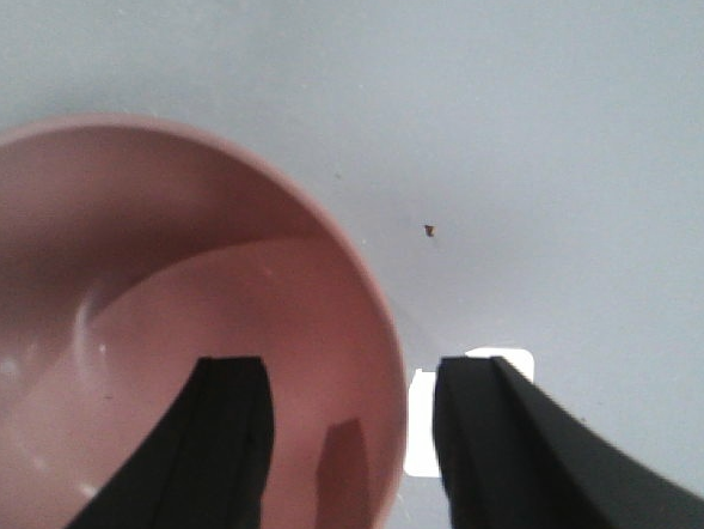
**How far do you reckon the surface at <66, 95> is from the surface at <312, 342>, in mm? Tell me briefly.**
The direct distance between the surface at <66, 95> and the surface at <312, 342> works out to 117mm.

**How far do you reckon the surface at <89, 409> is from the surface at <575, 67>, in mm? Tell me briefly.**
The direct distance between the surface at <89, 409> and the surface at <575, 67> works out to 192mm.

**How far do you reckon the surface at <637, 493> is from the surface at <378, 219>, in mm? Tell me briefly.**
The direct distance between the surface at <637, 493> and the surface at <378, 219> works out to 133mm.

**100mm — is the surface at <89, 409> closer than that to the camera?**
no

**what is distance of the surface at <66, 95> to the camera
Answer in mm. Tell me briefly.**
The camera sees the surface at <66, 95> at a depth of 194mm.

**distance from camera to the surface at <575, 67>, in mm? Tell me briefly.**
In camera coordinates, the surface at <575, 67> has a depth of 191mm.

